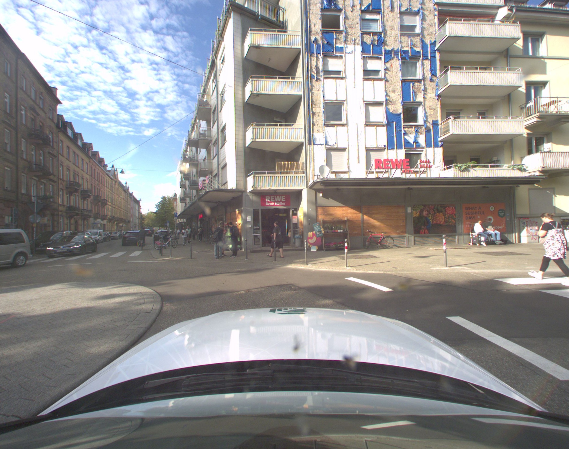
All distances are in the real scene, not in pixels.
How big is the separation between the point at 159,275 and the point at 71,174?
40.8m

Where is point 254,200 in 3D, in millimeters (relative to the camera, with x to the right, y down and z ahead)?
(-1811, -1468, 13677)

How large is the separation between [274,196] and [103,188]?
58786mm

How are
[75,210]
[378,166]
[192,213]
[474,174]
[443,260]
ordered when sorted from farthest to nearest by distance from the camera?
[75,210]
[192,213]
[474,174]
[378,166]
[443,260]

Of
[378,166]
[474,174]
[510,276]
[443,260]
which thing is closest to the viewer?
[510,276]

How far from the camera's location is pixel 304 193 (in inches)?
510

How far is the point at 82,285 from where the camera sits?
616cm

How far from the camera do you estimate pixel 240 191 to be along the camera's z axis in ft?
44.6

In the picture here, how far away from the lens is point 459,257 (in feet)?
29.9

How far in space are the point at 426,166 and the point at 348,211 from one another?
176 inches

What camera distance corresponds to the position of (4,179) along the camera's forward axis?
1982 cm

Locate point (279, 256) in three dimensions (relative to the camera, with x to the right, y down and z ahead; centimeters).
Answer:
(-21, 152, 1076)

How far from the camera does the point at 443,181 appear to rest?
457 inches

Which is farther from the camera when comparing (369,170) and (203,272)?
(369,170)

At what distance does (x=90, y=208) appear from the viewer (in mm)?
44279

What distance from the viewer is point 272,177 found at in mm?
12970

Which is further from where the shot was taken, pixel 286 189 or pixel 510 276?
pixel 286 189

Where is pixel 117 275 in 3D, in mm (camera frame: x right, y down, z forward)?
(-5523, 1672, 7517)

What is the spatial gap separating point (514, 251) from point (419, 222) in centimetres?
412

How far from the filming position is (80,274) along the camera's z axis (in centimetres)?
811

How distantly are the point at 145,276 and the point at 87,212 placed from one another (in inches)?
1687

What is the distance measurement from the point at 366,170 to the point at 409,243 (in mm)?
4934

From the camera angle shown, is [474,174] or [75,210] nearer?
[474,174]
